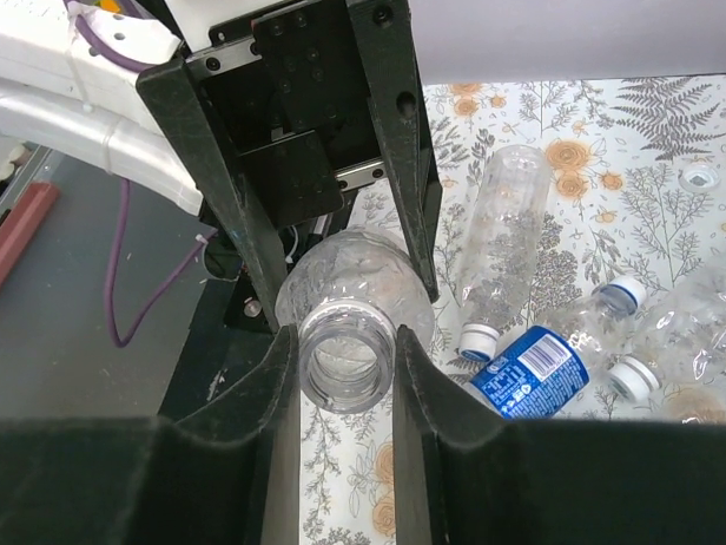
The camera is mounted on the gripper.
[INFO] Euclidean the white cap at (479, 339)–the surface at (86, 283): 50.7 centimeters.
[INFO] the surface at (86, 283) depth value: 59.7 centimeters.
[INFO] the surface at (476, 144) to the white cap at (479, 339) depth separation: 16.0 centimeters.
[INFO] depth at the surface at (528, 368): 35.5 centimeters.
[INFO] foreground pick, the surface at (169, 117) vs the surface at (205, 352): The surface at (169, 117).
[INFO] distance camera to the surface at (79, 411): 50.4 centimeters.
